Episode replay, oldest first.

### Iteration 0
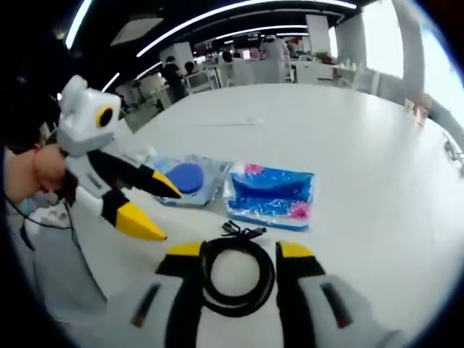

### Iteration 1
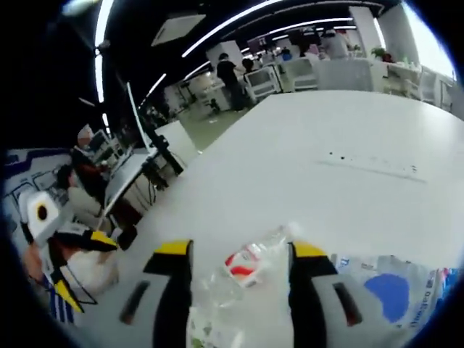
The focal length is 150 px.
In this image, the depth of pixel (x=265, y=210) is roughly 287 mm.
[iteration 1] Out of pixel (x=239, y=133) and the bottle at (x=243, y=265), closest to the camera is the bottle at (x=243, y=265).
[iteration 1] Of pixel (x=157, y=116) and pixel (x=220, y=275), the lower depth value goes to pixel (x=220, y=275).
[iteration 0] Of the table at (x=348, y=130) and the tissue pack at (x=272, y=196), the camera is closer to the tissue pack.
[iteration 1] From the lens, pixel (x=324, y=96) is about 578 mm away.
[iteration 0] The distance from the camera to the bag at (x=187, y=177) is 305 mm.
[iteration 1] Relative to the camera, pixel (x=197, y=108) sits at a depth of 4626 mm.
